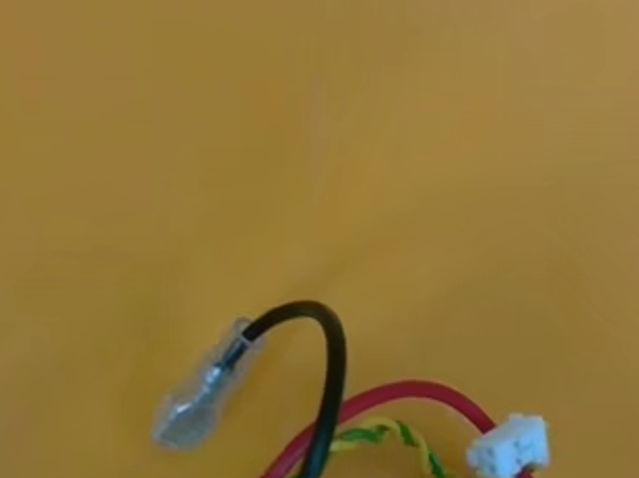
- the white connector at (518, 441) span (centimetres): 1.1
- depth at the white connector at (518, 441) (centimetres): 10.9
